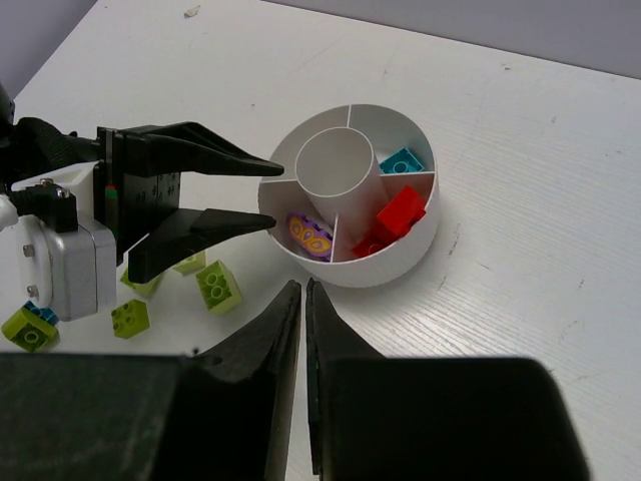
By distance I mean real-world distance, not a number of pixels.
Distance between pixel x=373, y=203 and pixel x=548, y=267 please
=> 6.5 inches.
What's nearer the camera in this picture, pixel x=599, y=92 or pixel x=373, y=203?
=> Pixel x=373, y=203.
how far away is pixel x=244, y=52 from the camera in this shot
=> 22.2 inches.
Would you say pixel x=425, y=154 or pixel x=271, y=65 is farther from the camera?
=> Pixel x=271, y=65.
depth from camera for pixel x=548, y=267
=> 13.1 inches.
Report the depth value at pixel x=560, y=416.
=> 1.2 inches.
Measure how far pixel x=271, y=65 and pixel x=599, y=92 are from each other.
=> 15.1 inches.
